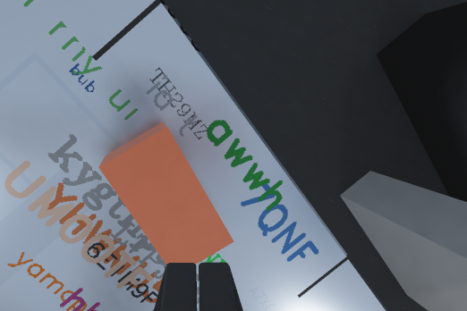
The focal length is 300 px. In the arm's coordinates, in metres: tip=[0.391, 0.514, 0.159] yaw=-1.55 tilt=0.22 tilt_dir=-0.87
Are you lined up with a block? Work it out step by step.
Block: at (165, 197)
Where the gripper would land: (171, 205)
Gap right in the picture ≈ -0.003 m
Gap up in the picture ≈ 0.006 m
Picture right, in the arm's axes = (cos(yaw), sin(yaw)) = (cos(-1.55), sin(-1.55)) = (0.021, -1.000)
Picture up, in the arm's axes = (-sin(yaw), cos(yaw)) = (1.000, 0.021)
Move = gap right × picture right + gap up × picture up = -0.003 × (0.021, -1.000) + 0.006 × (1.000, 0.021) = (0.006, 0.003) m
Goal = tip + move = (0.391, 0.514) + (0.006, 0.003) = (0.397, 0.517) m
Distance to move = √(0.006² + 0.003²) = 0.007 m
Lined up (within 0.02 m)? 0.007 < 0.02, so yes
